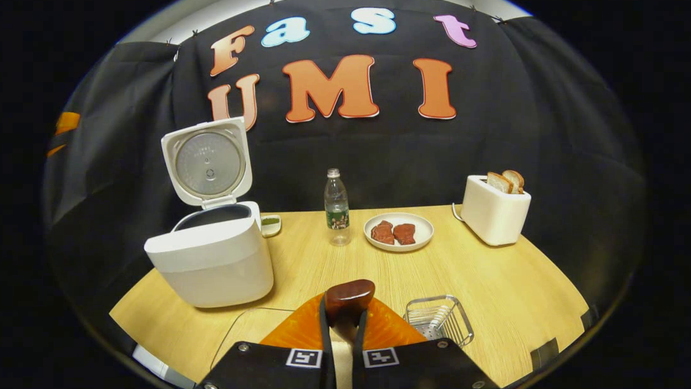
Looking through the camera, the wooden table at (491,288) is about 28.8 cm away.
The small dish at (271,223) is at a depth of 70.4 cm.
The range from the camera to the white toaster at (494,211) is 41.0 cm.
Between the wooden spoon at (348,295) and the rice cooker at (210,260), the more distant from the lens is the rice cooker.
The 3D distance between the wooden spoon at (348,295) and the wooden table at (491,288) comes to 37.6 cm.
